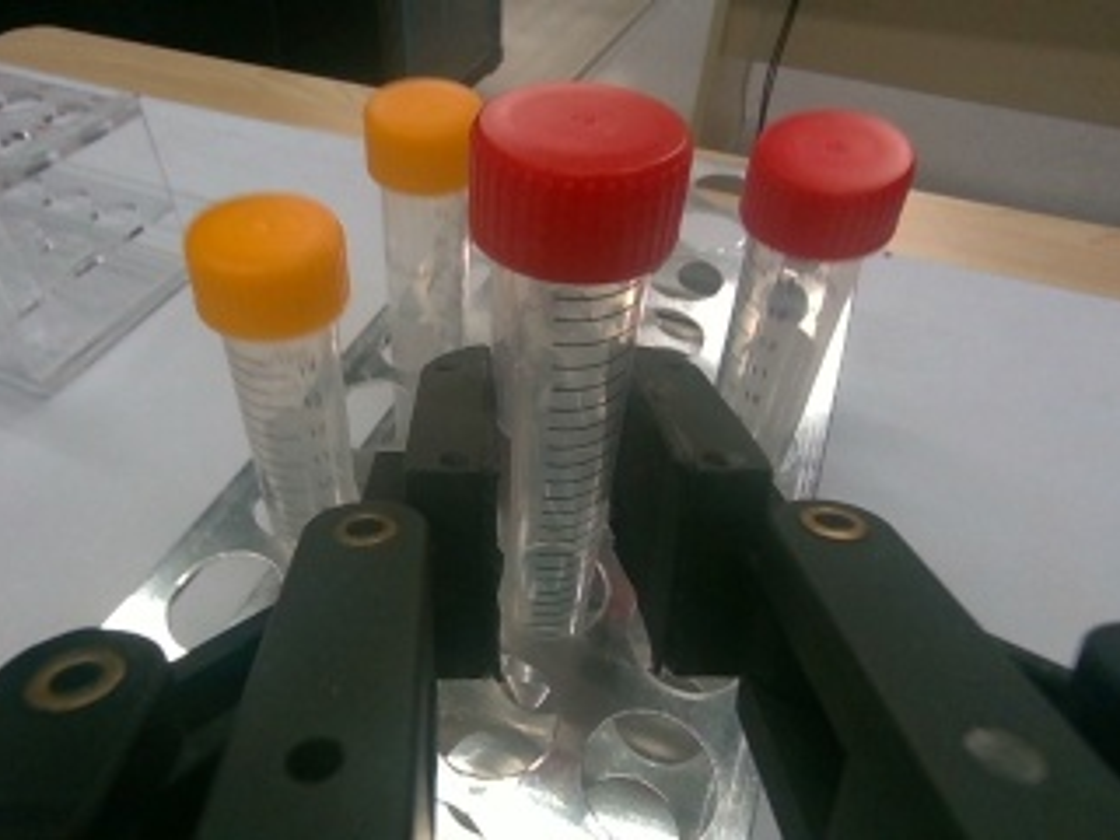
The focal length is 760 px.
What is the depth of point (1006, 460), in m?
0.245
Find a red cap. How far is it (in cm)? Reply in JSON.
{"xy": [579, 148], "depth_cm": 6.1}
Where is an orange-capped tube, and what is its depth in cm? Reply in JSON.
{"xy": [267, 239], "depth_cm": 9.8}
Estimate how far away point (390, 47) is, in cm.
147.2
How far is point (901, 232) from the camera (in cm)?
37.0
